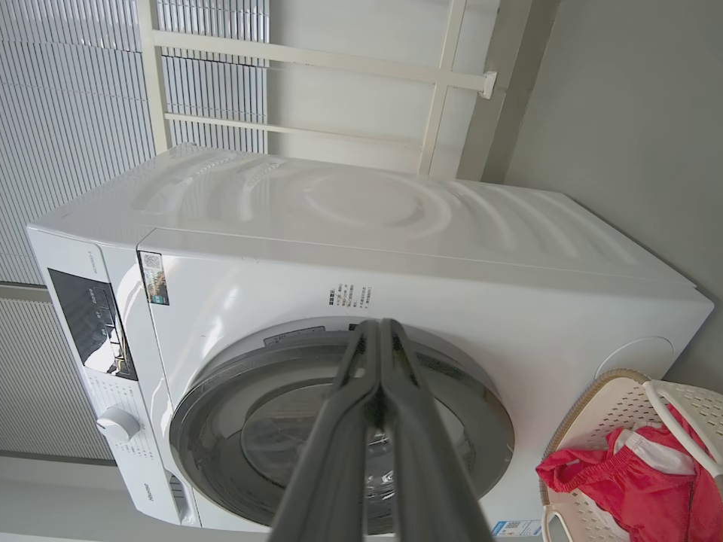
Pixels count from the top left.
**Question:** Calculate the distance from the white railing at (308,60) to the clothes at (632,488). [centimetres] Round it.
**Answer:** 124 cm

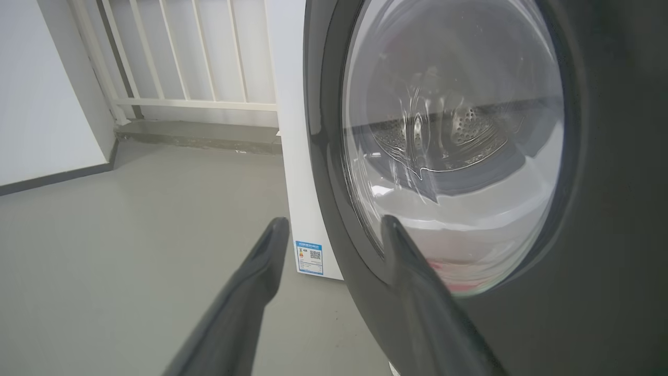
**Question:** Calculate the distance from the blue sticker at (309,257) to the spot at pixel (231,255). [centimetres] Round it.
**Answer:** 23 cm

